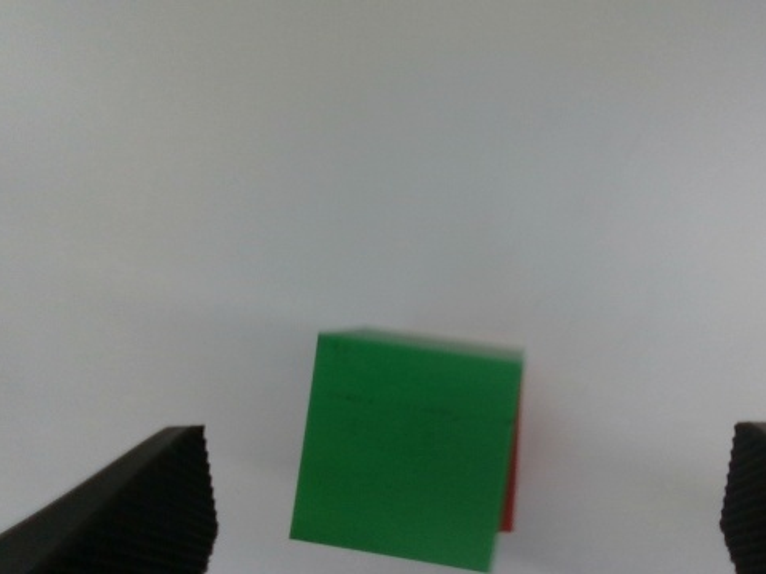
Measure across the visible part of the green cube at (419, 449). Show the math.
Physical span ≈ 4.6 cm
Edge pixels: (305, 433), (508, 462)
Span in the image = sqrt((508 - 305)^2 + (462 - 433)^2) = 205 px
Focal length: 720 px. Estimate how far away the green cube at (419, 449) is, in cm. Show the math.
Depth = focal length * physical span / span in the image = 720 * 4.6 / 205 = 16.2 cm
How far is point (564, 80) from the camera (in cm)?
25.7
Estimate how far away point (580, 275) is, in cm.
25.6
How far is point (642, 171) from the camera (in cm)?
25.5
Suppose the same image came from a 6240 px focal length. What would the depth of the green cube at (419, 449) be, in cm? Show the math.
Depth = focal length * physical span / span in the image = 6240 * 4.6 / 205 = 140.0 cm
